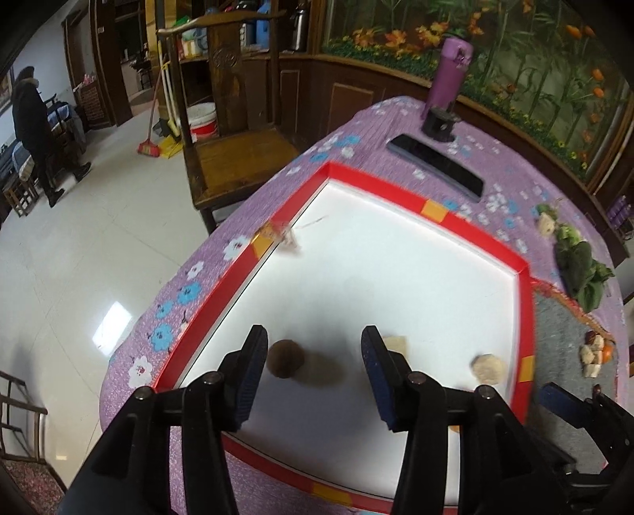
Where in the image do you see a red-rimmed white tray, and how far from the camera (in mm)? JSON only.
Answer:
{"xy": [432, 212], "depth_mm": 229}

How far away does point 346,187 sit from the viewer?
256mm

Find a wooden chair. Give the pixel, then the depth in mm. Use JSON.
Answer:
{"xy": [234, 159], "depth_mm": 717}

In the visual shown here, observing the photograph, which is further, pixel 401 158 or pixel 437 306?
pixel 401 158

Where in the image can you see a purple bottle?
(450, 75)

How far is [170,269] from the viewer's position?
1024 millimetres

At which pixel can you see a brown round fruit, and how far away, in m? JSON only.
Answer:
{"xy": [286, 359], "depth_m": 0.148}

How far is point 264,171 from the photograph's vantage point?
685 mm

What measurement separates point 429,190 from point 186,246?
1.134m

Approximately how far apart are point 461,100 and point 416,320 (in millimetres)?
1224

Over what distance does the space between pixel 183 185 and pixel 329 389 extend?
1577 millimetres

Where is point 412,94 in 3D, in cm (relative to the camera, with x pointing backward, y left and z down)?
(-91.5, -48.8, -86.4)

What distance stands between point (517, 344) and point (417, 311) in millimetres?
122

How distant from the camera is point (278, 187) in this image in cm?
26.1

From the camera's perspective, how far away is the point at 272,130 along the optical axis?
844 mm

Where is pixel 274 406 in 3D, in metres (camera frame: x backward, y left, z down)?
(-0.139, 0.026, 0.090)

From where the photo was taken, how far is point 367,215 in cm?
23.9

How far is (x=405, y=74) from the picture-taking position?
2.787 ft

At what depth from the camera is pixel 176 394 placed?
0.222 ft

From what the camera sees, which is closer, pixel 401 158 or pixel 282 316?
pixel 282 316

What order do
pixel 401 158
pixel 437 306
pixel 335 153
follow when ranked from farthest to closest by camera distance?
pixel 401 158
pixel 335 153
pixel 437 306
